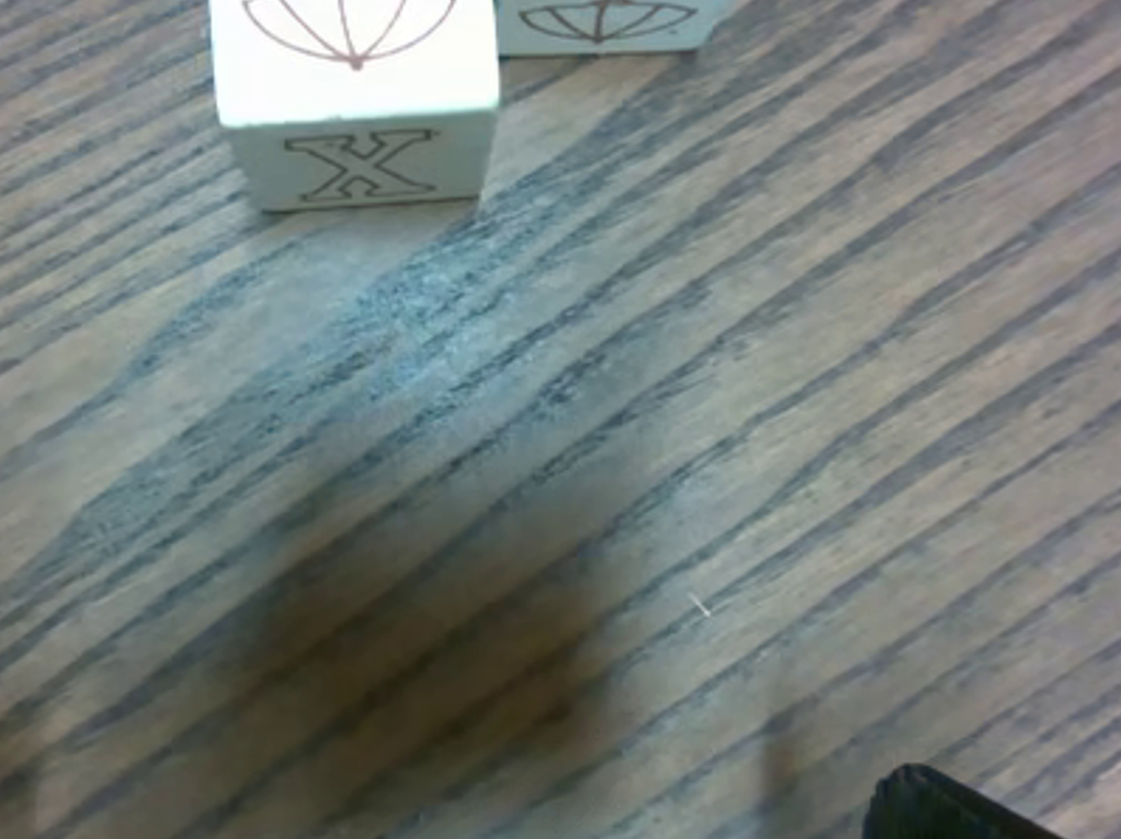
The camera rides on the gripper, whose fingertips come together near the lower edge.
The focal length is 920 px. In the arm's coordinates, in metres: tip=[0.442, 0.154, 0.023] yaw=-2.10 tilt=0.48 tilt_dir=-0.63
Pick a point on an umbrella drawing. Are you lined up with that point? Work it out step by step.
Umbrella drawing: at (350, 18)
Where the gripper would land: (422, 746)
Gap right in the image ≈ -0.009 m
Gap up in the image ≈ 0.082 m
Image right, in the arm's axes = (cos(yaw), sin(yaw)) = (cos(-2.10), sin(-2.10)) = (-0.505, -0.863)
Image up, in the arm's axes = (-sin(yaw), cos(yaw)) = (0.863, -0.505)
Move = gap right × image right + gap up × image up = -0.009 × (-0.505, -0.863) + 0.082 × (0.863, -0.505) = (0.075, -0.034) m
New position = tip + move = (0.442, 0.154) + (0.075, -0.034) = (0.517, 0.120) m
Length of the move = √(0.075² + (-0.034)²) = 0.082 m
Lined up (within 0.02 m)? 0.082 ≥ 0.02, so no
